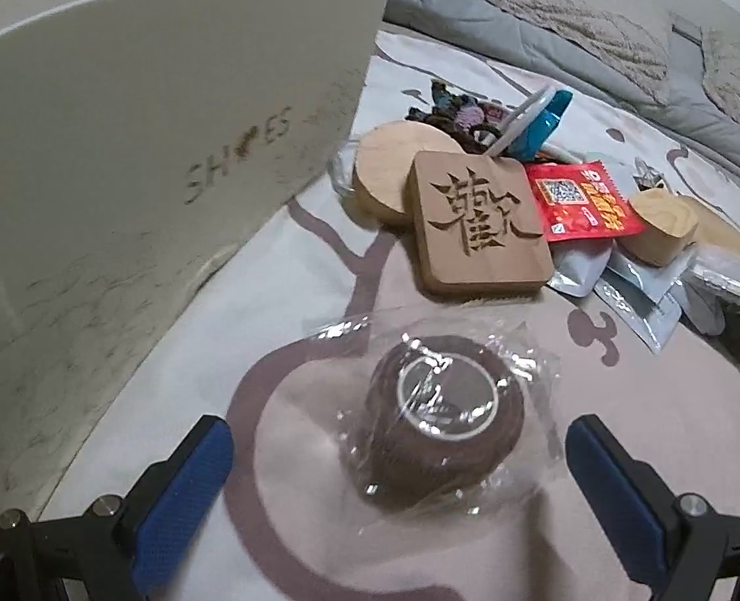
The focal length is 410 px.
> Which would the camera see as farther away: the spot at [624, 0] or the spot at [421, 96]? Answer in a sentence.
Out of the spot at [624, 0] and the spot at [421, 96], the one further from the camera is the spot at [624, 0].
> How far away does the spot at [150, 332] sit from the point where this was shot? Answer in a sentence.
From where the picture was taken, the spot at [150, 332] is about 4.9 inches away.
> Estimate how far from the lens the spot at [693, 44] is. Answer in a sentence.
The camera depth at the spot at [693, 44] is 24.8 inches.
> Order the spot at [631, 320] and the spot at [391, 340] by distance to the camera: which is closest? Answer in a sentence.
Out of the spot at [631, 320] and the spot at [391, 340], closest to the camera is the spot at [391, 340].
> Please verify whether the lens is less than 8 inches from the spot at [253, 211]. True or false?
True.
> In the actual world, the spot at [631, 320] is how far from the spot at [421, 96]? Answer in a sentence.
The direct distance between the spot at [631, 320] and the spot at [421, 96] works out to 11.2 inches.
